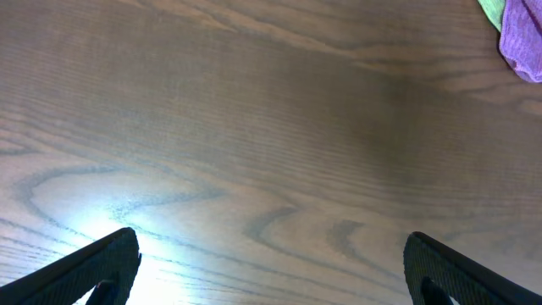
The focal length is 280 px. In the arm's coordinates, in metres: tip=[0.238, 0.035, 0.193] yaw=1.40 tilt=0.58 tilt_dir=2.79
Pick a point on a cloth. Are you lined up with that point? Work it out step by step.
Cloth: pixel (520, 45)
Going straight down, the gripper lands at: (246, 210)
Error right in the image ≈ 0.334 m
Error up in the image ≈ 0.202 m
Image right, in the arm's axes = (cos(yaw), sin(yaw)) = (cos(1.40), sin(1.40)) = (0.170, 0.985)
Image up, in the arm's axes = (-sin(yaw), cos(yaw)) = (-0.985, 0.170)
Move = error right · image right + error up · image up = 0.334 · (0.170, 0.985) + 0.202 · (-0.985, 0.170) = (-0.142, 0.363) m
Goal = tip + move = (0.238, 0.035) + (-0.142, 0.363) = (0.096, 0.398) m
Length of the move = √((-0.142)² + 0.363²) = 0.390 m
Lined up (within 0.02 m)? 0.390 ≥ 0.02, so no
